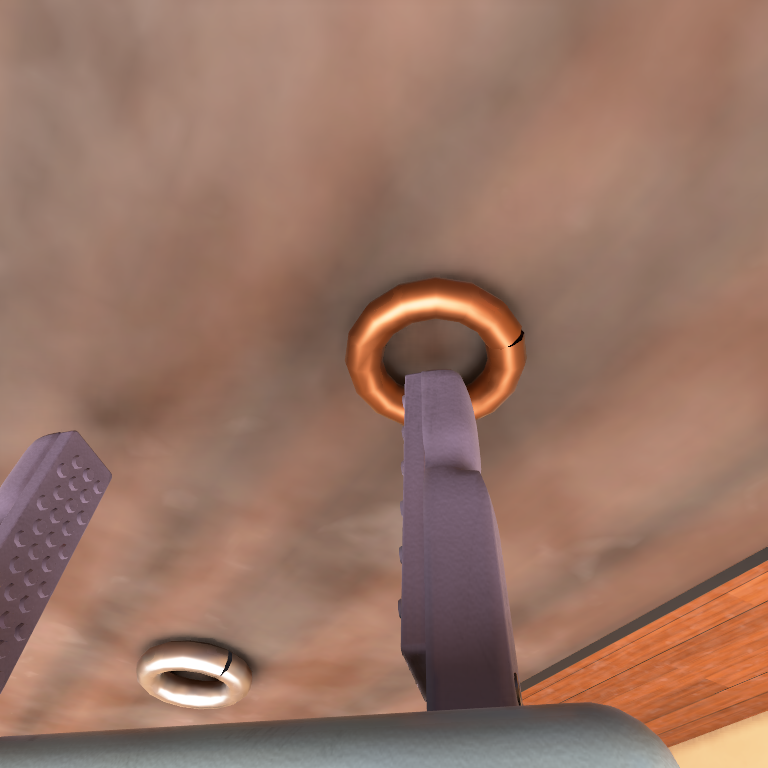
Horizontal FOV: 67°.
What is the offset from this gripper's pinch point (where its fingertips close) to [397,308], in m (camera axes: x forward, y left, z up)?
(-0.008, 0.003, 0.018)

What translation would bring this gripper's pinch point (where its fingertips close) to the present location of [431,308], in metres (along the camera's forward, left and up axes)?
(-0.009, -0.004, 0.018)

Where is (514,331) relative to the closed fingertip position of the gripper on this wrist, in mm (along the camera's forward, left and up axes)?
(-5, -20, 14)

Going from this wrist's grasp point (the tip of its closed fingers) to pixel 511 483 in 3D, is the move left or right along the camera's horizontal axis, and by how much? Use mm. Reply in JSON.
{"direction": "right", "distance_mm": 28}

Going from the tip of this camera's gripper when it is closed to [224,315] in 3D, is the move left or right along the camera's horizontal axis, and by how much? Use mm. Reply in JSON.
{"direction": "left", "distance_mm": 39}

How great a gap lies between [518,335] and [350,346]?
0.033 meters

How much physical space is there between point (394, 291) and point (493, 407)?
0.113ft

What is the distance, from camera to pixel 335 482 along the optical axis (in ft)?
0.509

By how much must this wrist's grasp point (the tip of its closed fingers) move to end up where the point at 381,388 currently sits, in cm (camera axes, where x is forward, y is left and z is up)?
(0.5, 0.6, 0.3)

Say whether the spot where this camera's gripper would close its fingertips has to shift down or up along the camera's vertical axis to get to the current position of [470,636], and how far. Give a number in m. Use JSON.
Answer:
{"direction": "down", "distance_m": 0.026}

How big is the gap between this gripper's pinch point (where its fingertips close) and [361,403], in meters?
0.021

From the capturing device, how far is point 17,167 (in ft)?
0.340

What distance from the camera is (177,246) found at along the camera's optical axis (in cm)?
11.2

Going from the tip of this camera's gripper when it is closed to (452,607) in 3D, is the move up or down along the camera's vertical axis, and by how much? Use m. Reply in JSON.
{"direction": "down", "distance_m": 0.024}

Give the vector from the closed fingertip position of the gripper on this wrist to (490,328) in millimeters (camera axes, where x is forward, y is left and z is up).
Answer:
(-6, -15, 15)

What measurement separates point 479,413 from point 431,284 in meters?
0.032

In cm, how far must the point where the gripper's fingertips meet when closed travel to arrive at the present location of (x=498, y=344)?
2.1

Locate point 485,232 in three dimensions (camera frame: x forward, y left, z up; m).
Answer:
(0.108, -0.019, 0.028)

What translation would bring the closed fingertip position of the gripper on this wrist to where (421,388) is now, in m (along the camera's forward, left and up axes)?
(-0.011, -0.002, 0.003)

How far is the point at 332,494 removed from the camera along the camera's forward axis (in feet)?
0.519
